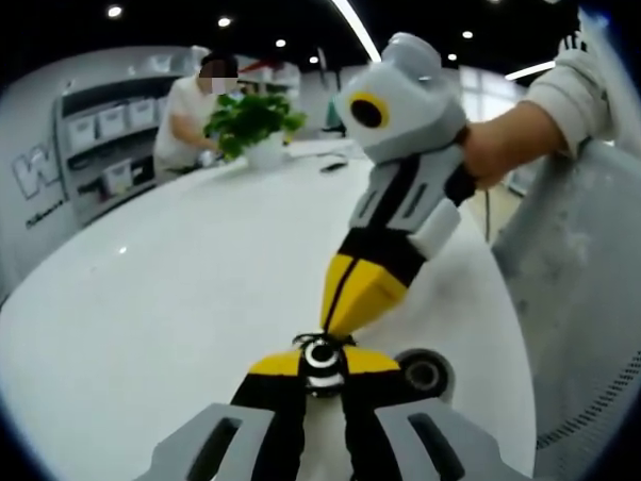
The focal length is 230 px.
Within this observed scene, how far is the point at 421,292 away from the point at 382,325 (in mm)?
53

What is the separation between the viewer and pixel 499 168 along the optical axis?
5.20 inches

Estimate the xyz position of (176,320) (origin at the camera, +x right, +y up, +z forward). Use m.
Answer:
(-0.132, -0.073, 0.168)

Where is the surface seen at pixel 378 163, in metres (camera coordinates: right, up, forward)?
(0.047, 0.062, 0.171)

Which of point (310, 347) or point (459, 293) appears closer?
point (310, 347)

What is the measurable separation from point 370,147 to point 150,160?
2720mm

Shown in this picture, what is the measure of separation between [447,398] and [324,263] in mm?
173

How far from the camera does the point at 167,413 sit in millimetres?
90

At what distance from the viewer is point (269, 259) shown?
24.8 centimetres

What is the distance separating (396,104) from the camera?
0.109 meters

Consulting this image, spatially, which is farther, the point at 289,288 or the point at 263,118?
the point at 263,118

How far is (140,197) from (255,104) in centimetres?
65.0

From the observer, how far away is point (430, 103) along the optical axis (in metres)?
0.100

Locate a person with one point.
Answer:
(191, 113)

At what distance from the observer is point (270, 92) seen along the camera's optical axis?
3279mm

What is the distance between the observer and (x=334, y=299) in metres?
0.128

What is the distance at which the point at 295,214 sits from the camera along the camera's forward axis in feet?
1.168

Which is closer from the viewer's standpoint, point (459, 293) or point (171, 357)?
point (171, 357)

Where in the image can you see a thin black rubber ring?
(311, 337)
